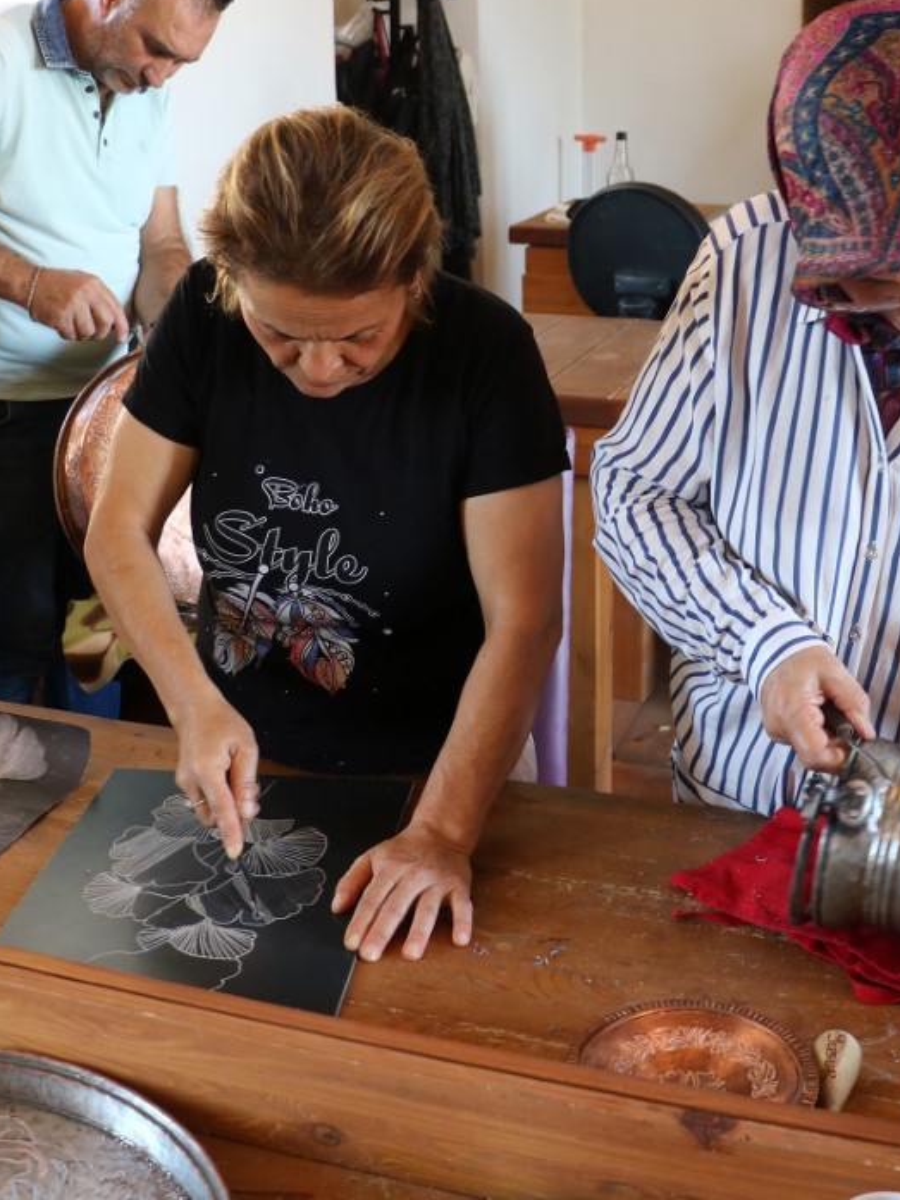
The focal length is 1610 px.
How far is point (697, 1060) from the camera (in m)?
1.159
